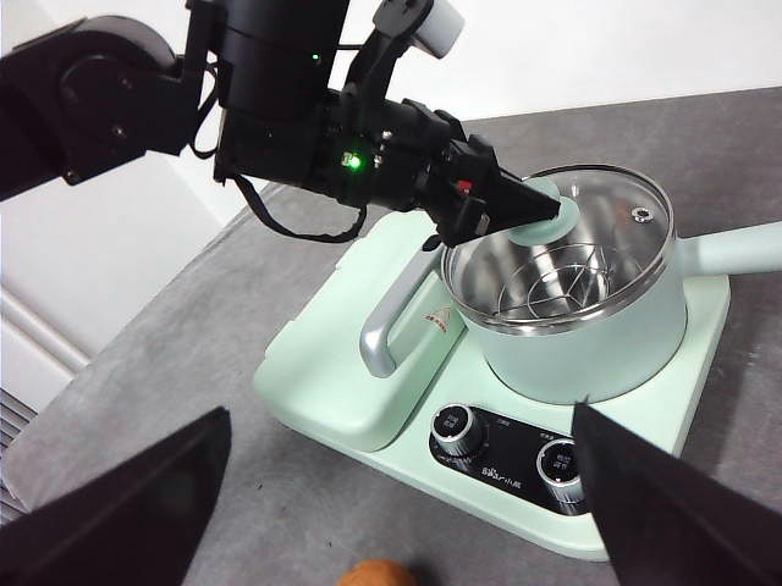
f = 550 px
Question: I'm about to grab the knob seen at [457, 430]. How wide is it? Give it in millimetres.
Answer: 32 mm

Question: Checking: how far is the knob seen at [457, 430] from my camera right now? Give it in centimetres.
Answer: 39.2 cm

